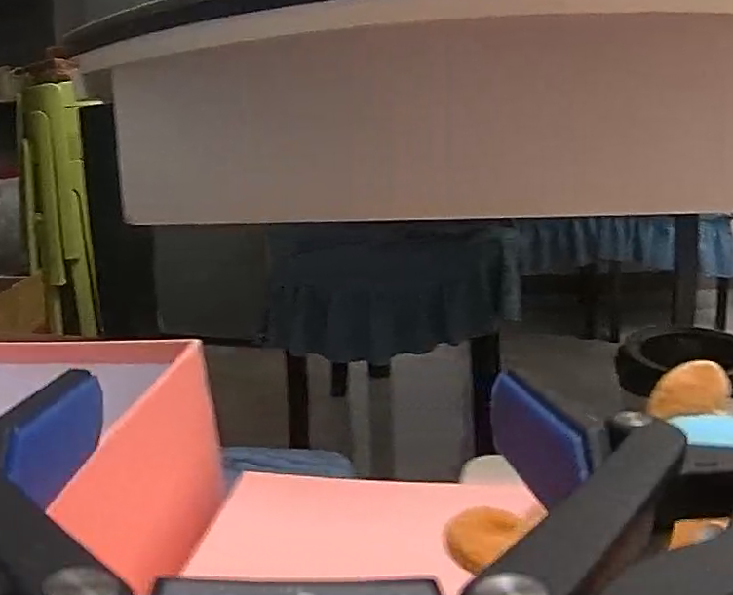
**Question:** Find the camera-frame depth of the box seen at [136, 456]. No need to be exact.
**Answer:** 32 cm

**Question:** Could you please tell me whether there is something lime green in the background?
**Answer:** Yes, there is a lime green object standing in the background on the left.

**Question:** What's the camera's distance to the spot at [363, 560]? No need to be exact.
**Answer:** 34 cm

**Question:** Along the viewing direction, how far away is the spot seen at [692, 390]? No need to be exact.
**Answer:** 35 cm

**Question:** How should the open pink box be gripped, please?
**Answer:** Gently by a side wall, without crushing it

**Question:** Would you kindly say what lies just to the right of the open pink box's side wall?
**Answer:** A flat pink panel

